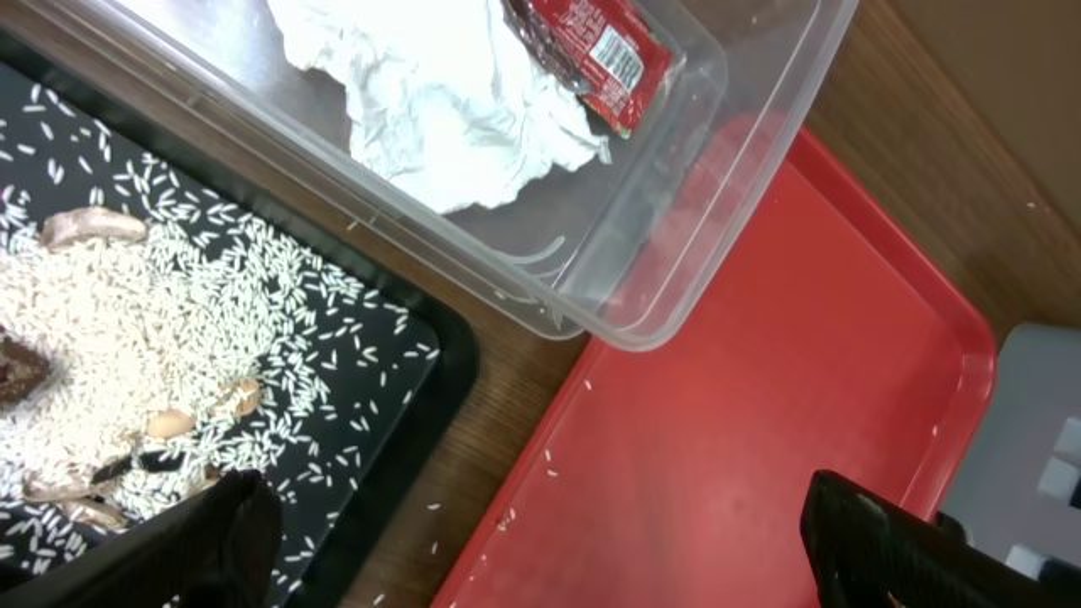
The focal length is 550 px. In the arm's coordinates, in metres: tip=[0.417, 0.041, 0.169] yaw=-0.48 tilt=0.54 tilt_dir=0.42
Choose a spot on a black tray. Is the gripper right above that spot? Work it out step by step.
Black tray: pixel (429, 380)
Where the gripper would land: (409, 361)
Offset right in the image: about 0.010 m
Offset up in the image: about -0.011 m
Image right, in the arm's axes = (cos(yaw), sin(yaw)) = (cos(-0.48), sin(-0.48)) = (0.887, -0.462)
Image up, in the arm's axes = (-sin(yaw), cos(yaw)) = (0.462, 0.887)
Move = offset right * image right + offset up * image up = 0.010 * (0.887, -0.462) + (-0.011) * (0.462, 0.887) = (0.004, -0.014) m
Target = tip + move = (0.417, 0.041) + (0.004, -0.014) = (0.421, 0.027) m
Length of the move = sqrt(0.004^2 + (-0.014)^2) = 0.015 m
Lined up (within 0.02 m)? 0.015 < 0.02, so yes
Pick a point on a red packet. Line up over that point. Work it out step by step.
Red packet: pixel (602, 32)
Where the gripper would land: (409, 361)
Offset right in the image: about 0.089 m
Offset up in the image: about 0.158 m
Image right, in the arm's axes = (cos(yaw), sin(yaw)) = (cos(-0.48), sin(-0.48)) = (0.887, -0.462)
Image up, in the arm's axes = (-sin(yaw), cos(yaw)) = (0.462, 0.887)
Move = offset right * image right + offset up * image up = 0.089 * (0.887, -0.462) + 0.158 * (0.462, 0.887) = (0.152, 0.099) m
Target = tip + move = (0.417, 0.041) + (0.152, 0.099) = (0.569, 0.140) m
Length of the move = sqrt(0.152^2 + 0.099^2) = 0.181 m
Lined up before moving (within 0.02 m)? 0.181 >= 0.02, so no
